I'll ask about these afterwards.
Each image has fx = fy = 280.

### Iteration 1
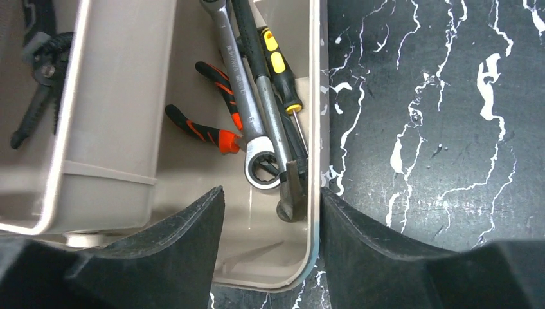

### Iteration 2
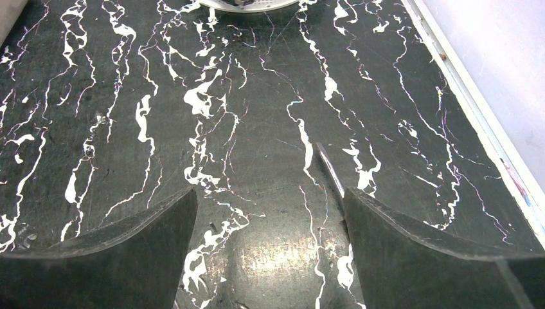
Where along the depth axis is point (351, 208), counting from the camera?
About 0.133 m

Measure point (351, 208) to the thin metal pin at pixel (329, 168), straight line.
About 0.093 m

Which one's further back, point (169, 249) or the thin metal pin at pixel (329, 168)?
The thin metal pin at pixel (329, 168)

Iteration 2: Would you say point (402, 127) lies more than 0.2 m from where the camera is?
Yes

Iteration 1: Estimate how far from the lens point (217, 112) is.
About 0.268 m

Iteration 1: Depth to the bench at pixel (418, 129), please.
About 0.218 m

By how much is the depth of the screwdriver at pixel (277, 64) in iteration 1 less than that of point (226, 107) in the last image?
0.035 m

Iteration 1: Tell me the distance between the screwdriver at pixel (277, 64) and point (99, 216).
About 0.163 m

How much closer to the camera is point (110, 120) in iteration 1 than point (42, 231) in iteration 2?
0.078 m

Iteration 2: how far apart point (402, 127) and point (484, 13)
About 0.163 m

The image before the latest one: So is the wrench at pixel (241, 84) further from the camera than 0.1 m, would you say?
Yes

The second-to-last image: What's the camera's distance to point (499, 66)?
About 0.207 m

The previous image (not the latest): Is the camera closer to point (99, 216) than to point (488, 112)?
Yes

